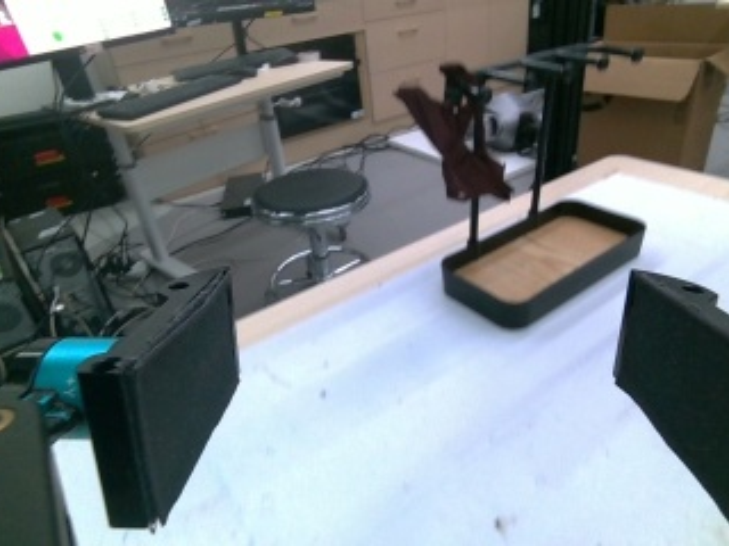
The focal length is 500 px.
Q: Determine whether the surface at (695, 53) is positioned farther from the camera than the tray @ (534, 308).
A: Yes
